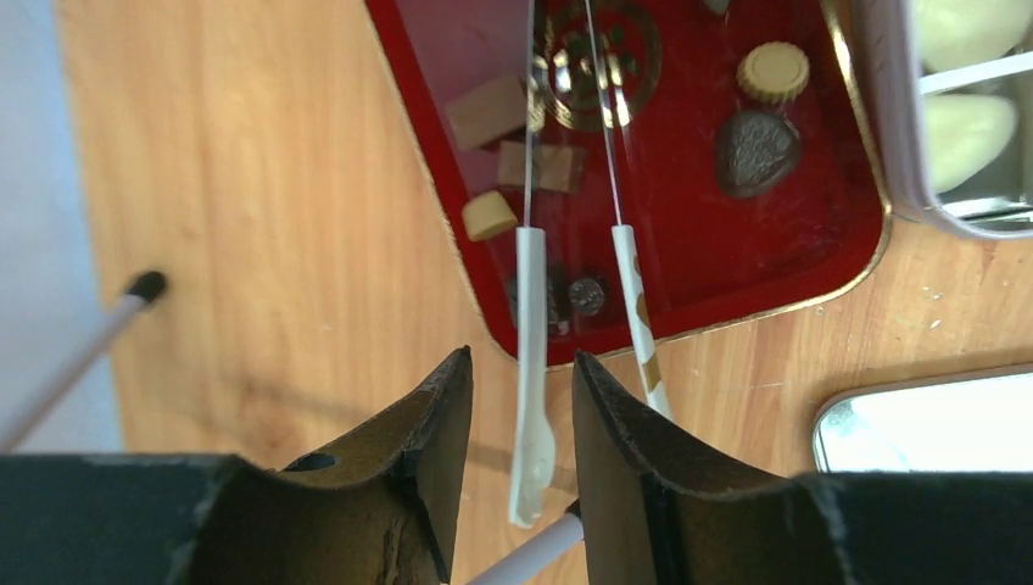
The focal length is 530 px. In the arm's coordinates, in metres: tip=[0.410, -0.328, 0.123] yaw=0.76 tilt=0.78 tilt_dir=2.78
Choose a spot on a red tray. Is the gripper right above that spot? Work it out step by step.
Red tray: pixel (743, 258)
Going straight down, the gripper lands at: (603, 298)
Gap right in the image ~ 0.057 m
Gap up in the image ~ 0.021 m
Image right, in the arm's axes = (cos(yaw), sin(yaw)) = (cos(0.76), sin(0.76)) = (0.725, 0.689)
Image up, in the arm's axes = (-sin(yaw), cos(yaw)) = (-0.689, 0.725)
Move = gap right * image right + gap up * image up = 0.057 * (0.725, 0.689) + 0.021 * (-0.689, 0.725) = (0.027, 0.054) m
Goal = tip + move = (0.410, -0.328) + (0.027, 0.054) = (0.437, -0.274) m
Length of the move = sqrt(0.027**2 + 0.054**2) = 0.060 m
Lined up (within 0.02 m)? 0.060 >= 0.02, so no
